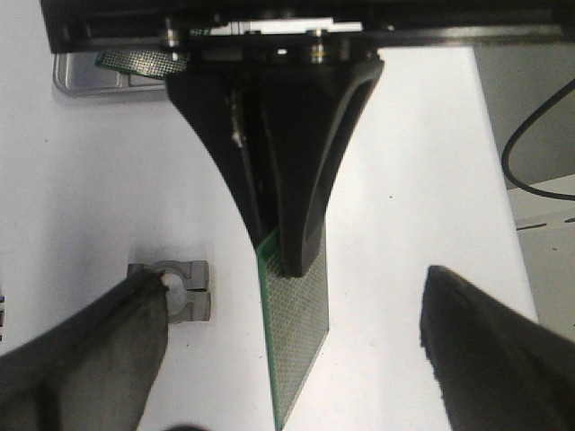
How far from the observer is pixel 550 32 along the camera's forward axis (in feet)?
0.315

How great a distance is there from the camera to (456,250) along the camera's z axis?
302mm

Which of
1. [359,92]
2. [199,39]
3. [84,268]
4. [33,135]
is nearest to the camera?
[199,39]

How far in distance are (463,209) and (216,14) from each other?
24.8 centimetres

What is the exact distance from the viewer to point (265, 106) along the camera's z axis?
10.8cm

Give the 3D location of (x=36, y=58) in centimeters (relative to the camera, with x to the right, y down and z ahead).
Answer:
(-19.9, -10.8, 35.1)

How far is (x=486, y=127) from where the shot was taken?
326mm

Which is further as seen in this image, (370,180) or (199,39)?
(370,180)

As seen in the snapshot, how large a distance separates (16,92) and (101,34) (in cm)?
27.9

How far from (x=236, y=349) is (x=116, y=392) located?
0.208m

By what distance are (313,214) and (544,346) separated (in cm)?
7.4

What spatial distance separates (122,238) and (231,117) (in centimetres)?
22.6

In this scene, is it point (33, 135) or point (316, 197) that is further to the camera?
point (33, 135)

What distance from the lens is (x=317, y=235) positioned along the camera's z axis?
0.147m

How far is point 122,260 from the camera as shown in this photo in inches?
12.04

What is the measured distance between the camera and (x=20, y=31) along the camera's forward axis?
1.176 ft

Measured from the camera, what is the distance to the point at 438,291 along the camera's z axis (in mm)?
102

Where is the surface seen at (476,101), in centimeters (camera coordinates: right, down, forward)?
(14.1, -7.0, 33.2)

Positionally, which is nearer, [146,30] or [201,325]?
[146,30]

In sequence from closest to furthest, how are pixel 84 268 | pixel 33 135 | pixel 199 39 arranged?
pixel 199 39, pixel 84 268, pixel 33 135

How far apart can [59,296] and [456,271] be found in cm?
26.8

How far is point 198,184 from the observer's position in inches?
12.61

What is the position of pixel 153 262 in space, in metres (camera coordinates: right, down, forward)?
(-0.093, 0.046, 0.305)
